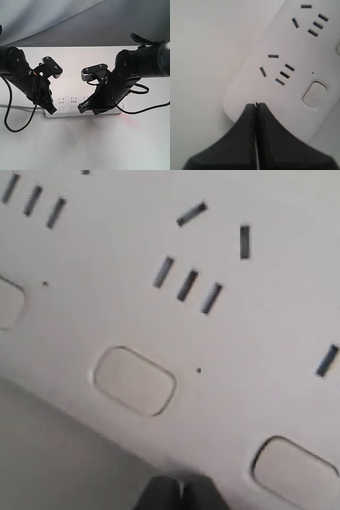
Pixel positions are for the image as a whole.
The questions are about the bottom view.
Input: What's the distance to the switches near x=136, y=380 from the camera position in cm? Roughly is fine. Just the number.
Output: 13
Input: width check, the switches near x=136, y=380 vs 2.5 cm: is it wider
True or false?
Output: false
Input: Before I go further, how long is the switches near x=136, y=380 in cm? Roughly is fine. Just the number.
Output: 2
